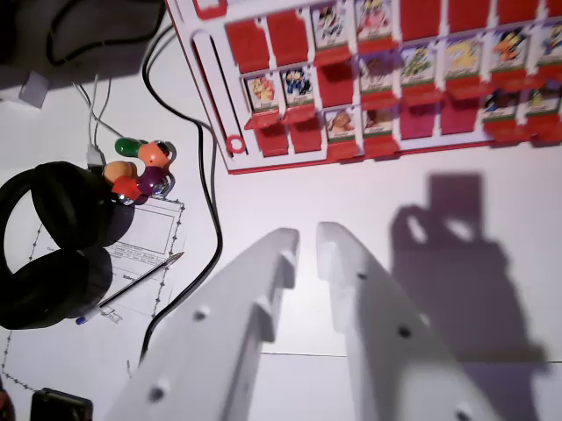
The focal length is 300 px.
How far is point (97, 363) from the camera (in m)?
0.322
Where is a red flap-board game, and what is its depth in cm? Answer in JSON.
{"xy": [349, 81], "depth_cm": 24.2}
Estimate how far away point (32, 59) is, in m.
0.421
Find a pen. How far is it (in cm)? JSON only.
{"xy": [169, 262], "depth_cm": 31.7}
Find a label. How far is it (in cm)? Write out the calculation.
Position in the image: (328, 17)
Opposite edges: (314, 28), (344, 24)
Apparent span = √((344 − 314)² + (28 − 24)²) = 30 px
Physical span ≈ 2.2 cm
Depth = focal length × physical span ÷ apparent span = 300 × 2.2 ÷ 30 = 22.0 cm
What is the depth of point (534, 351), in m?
0.231
